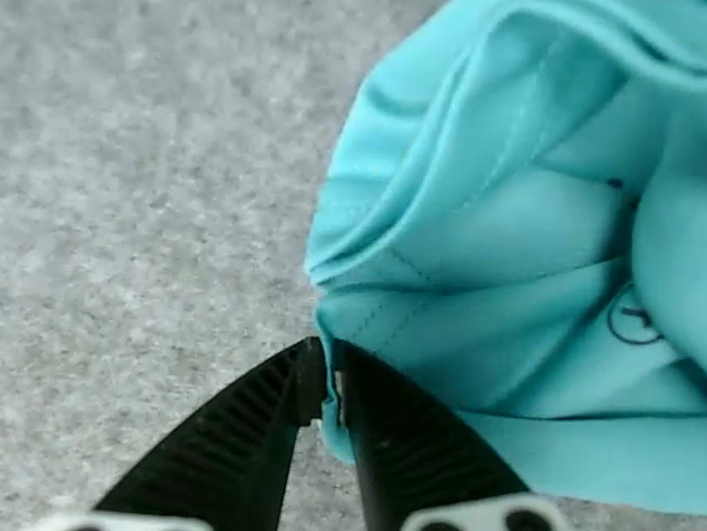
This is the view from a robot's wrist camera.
Give the depth of pixel (22, 320) relative to the camera.
a) 15.5 inches b) 5.4 inches c) 3.1 inches d) 9.1 inches
-> b)
Can you tell how far pixel (406, 424) is from the camera?
a) 3.9 inches b) 6.8 inches
-> a)
What depth does the camera see pixel (202, 241) at?
a) 7.8 inches b) 4.9 inches
-> b)
Give me the range from the camera to pixel (49, 530).
a) 1.6 inches b) 0.9 inches c) 2.8 inches d) 5.0 inches
-> c)
Order pixel (39, 239) and pixel (17, 440) by distance to the camera: which is closest?
a) pixel (17, 440) b) pixel (39, 239)
-> b)
